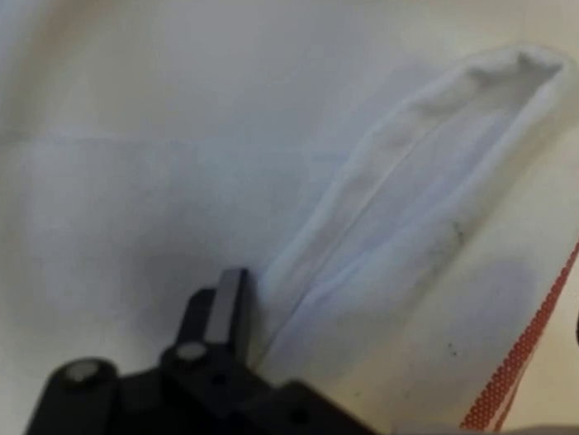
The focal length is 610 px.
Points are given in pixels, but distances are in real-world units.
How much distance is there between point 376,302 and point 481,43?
8.4 cm

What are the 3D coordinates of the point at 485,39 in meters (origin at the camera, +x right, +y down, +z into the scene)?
(0.058, -0.053, 0.180)

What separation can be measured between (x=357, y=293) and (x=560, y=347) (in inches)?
4.71

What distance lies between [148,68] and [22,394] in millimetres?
84

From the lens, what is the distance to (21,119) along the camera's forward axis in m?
0.132

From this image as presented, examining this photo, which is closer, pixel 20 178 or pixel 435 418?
pixel 20 178

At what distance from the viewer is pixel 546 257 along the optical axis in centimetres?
18.0

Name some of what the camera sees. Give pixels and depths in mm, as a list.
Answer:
- red-striped kitchen towel [421,256]: 162 mm

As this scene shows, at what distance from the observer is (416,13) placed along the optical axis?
16.7 centimetres

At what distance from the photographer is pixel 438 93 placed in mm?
162

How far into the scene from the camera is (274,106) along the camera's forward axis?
15.5 centimetres

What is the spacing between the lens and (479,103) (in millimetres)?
166

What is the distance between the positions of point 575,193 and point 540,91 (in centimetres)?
3.4

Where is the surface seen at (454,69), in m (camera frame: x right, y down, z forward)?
(0.044, -0.040, 0.162)

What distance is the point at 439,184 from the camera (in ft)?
0.539

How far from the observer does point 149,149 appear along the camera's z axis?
0.476 ft

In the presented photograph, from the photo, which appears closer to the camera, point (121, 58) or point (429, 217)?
point (121, 58)
